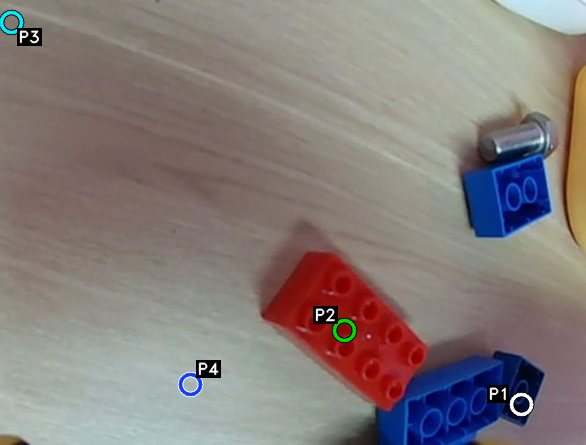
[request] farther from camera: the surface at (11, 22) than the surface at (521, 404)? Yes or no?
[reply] No.
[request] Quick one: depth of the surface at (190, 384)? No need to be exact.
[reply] That's 166 millimetres.
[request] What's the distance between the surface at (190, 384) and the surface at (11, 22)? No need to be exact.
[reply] Approximately 143 millimetres.
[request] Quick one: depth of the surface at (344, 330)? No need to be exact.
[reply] Roughly 174 millimetres.
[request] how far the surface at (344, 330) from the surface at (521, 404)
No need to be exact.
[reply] Looks like 135 millimetres.
